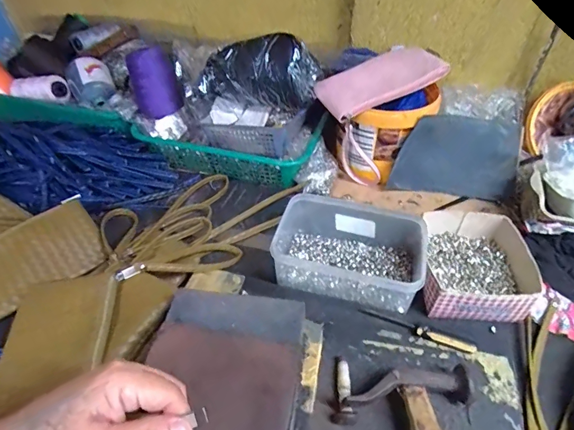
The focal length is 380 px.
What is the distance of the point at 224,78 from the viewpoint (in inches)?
26.14

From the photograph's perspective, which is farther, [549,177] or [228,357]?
[549,177]

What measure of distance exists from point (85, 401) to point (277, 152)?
47.8 cm

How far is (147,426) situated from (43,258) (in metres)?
0.42

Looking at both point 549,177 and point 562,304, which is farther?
point 549,177

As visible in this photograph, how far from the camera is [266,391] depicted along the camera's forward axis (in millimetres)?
323

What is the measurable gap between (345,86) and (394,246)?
10.89 inches

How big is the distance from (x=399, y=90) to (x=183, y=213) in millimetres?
403

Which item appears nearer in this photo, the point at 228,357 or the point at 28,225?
the point at 228,357

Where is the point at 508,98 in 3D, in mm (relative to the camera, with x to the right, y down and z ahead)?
(394, -208, 675)

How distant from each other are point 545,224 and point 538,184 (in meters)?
0.06

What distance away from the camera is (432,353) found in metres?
0.44

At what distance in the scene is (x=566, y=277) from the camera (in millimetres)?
518

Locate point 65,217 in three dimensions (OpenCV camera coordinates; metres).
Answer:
(-0.323, 0.003, 0.553)

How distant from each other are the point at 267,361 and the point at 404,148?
44.7 centimetres

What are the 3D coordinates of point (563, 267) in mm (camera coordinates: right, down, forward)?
(388, 73, 531)

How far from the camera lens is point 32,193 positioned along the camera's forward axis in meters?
0.64

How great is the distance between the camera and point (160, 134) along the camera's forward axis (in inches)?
28.77

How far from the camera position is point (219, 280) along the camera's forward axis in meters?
0.51

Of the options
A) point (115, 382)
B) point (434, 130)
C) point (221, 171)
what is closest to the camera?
point (115, 382)

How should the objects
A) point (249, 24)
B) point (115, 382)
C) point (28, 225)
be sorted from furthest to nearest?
point (249, 24)
point (28, 225)
point (115, 382)

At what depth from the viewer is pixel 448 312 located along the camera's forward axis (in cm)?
48.0

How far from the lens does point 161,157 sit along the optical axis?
719 millimetres
